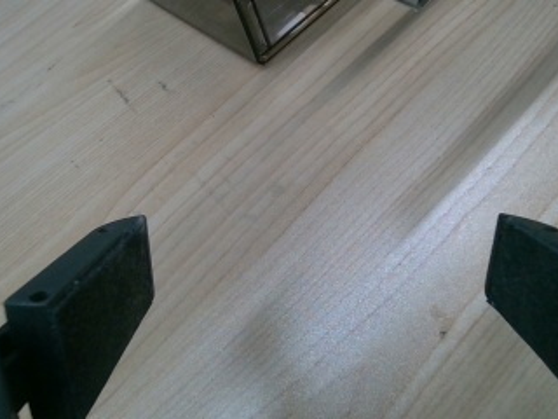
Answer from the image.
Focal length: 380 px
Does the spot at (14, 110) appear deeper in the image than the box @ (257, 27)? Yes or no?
Yes

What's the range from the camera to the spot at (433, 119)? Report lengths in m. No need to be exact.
Approximately 0.15 m

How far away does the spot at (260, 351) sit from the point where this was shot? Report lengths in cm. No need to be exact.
Approximately 13 cm

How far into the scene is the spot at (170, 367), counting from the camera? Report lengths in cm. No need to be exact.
Approximately 14 cm

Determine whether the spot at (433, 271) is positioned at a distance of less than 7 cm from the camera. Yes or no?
No

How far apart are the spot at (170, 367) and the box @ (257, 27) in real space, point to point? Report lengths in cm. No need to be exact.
Approximately 15 cm

